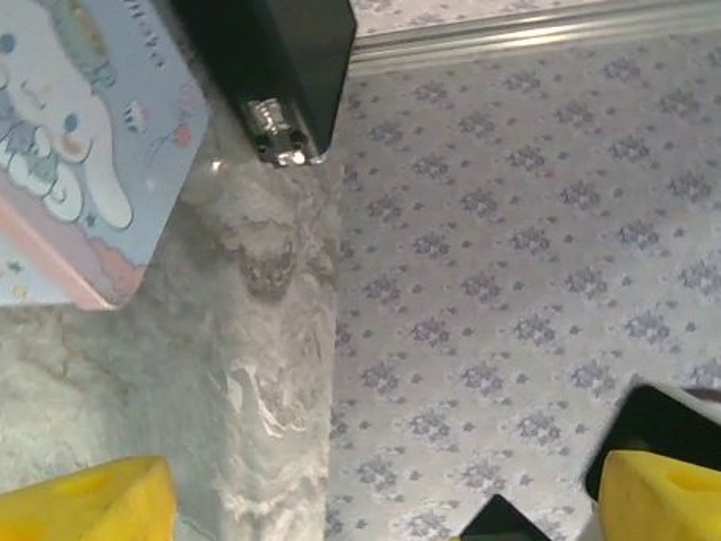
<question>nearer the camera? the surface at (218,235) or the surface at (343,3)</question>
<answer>The surface at (218,235).</answer>
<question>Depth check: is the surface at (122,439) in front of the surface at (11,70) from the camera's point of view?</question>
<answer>No.</answer>
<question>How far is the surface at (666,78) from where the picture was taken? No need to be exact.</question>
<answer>79 cm.</answer>
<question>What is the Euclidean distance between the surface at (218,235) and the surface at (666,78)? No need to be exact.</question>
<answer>64 cm.</answer>
